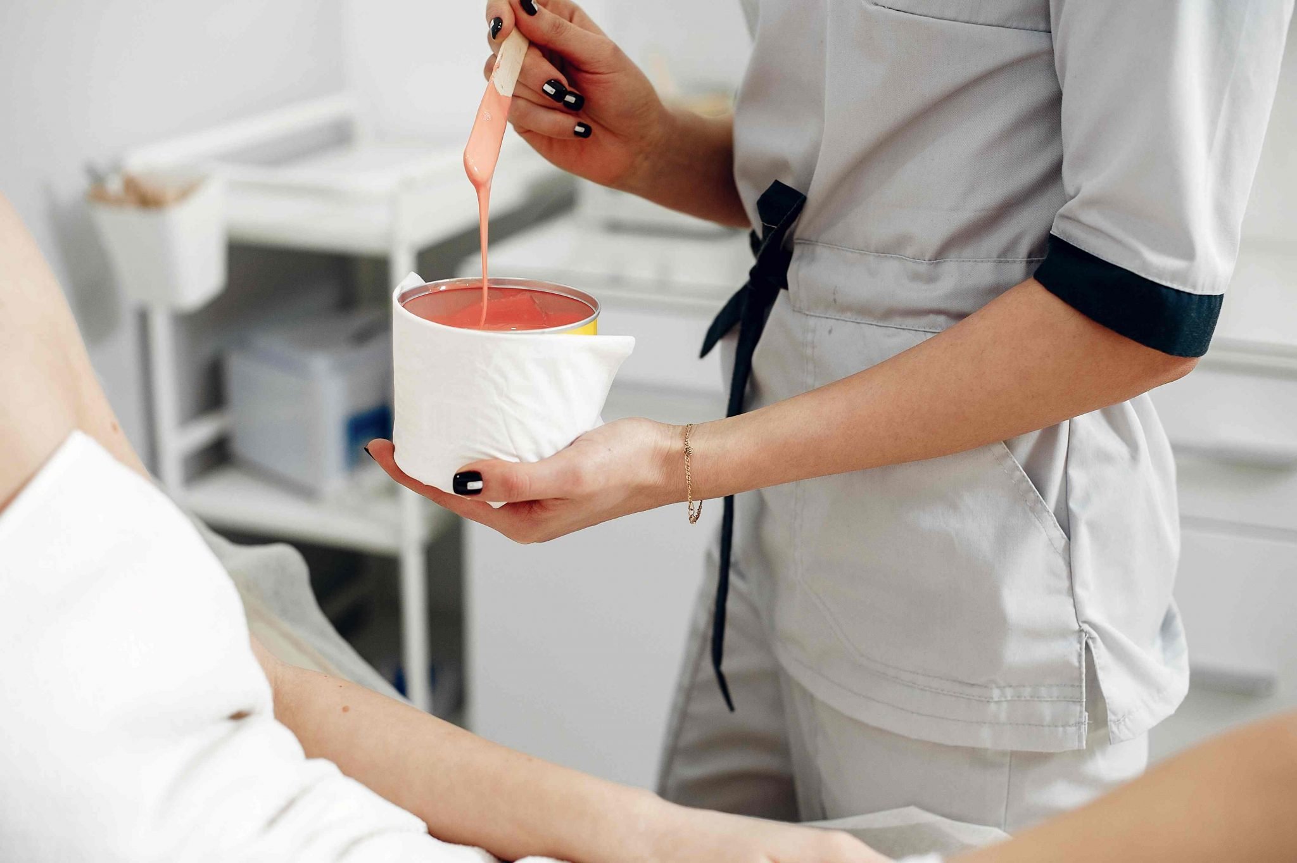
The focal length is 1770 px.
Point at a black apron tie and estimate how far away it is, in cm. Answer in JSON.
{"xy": [751, 328], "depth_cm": 113.5}
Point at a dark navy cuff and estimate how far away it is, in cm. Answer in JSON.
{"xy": [1130, 301], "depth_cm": 92.7}
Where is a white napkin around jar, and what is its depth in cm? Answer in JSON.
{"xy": [491, 393], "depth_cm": 91.4}
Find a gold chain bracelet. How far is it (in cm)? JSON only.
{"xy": [690, 481], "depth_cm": 101.2}
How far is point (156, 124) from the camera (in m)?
1.794
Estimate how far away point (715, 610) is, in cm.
120.2
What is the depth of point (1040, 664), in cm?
105.0
